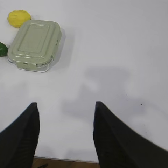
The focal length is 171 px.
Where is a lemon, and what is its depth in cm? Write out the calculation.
Position in the image: (19, 18)
Endpoints: (9, 24), (26, 11)
Size in the image = sqrt((26 - 9)^2 + (24 - 11)^2) = 21 px
True size: about 6.2 cm
Depth = focal length * true size / size in the image = 171 * 6.2 / 21 = 50.5 cm
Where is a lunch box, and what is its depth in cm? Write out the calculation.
Position in the image: (34, 45)
Endpoints: (15, 36), (56, 53)
Size in the image = sqrt((56 - 15)^2 + (53 - 36)^2) = 44 px
True size: about 11.1 cm
Depth = focal length * true size / size in the image = 171 * 11.1 / 44 = 43.1 cm
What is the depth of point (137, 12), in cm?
54.2
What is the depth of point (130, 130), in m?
0.083
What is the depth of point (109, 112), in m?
0.100
